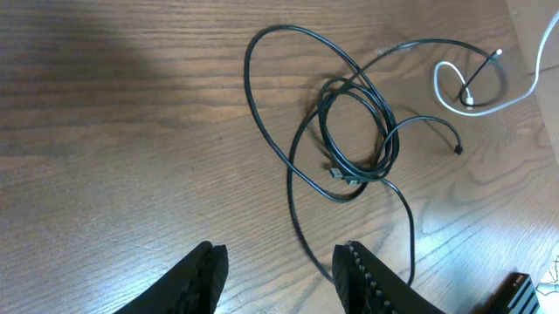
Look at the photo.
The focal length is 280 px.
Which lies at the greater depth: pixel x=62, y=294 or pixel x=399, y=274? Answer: Pixel x=399, y=274
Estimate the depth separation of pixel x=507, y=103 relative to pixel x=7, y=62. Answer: 40.9 cm
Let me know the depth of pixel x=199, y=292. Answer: 7.8 cm
